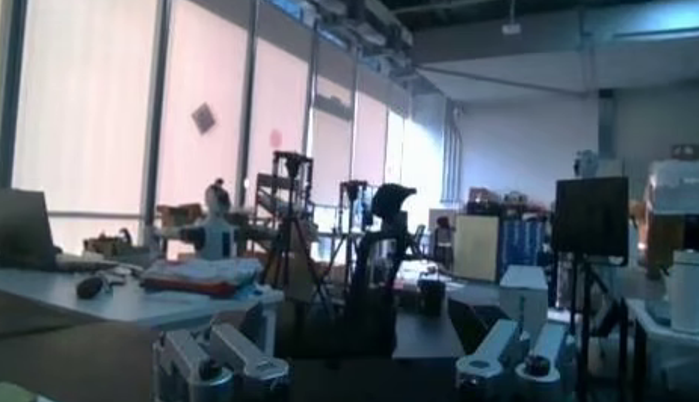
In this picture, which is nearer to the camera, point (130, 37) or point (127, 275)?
point (127, 275)

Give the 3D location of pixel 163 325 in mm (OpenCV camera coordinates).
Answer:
(-414, 276, 1093)

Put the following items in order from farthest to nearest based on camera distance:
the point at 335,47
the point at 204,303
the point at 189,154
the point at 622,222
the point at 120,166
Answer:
1. the point at 335,47
2. the point at 189,154
3. the point at 120,166
4. the point at 622,222
5. the point at 204,303

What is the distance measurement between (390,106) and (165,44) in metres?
3.864

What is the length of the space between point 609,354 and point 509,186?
14.688ft

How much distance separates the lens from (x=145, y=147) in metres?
4.488

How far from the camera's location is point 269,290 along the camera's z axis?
4.865 feet

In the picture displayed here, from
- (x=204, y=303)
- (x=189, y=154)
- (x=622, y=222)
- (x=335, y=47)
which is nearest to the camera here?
(x=204, y=303)

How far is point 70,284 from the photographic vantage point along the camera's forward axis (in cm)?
137.1

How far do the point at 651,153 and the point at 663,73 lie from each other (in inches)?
44.14

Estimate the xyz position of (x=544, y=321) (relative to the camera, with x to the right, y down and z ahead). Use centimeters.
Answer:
(46.3, 28.5, 119.9)

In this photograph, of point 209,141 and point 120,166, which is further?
point 209,141

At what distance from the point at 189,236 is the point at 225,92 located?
8.527 ft

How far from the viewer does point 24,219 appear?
1649 millimetres

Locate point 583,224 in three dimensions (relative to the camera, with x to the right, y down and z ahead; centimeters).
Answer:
(99.4, 9.9, 214.2)

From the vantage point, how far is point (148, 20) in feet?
14.613

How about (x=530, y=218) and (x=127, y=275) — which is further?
(x=530, y=218)

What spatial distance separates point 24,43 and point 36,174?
3.191ft

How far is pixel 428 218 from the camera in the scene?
7.671 m

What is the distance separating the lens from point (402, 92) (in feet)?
25.610

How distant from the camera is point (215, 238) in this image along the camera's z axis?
3.200 metres

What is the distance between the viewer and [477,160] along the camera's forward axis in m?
7.826

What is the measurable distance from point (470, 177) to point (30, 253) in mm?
6892
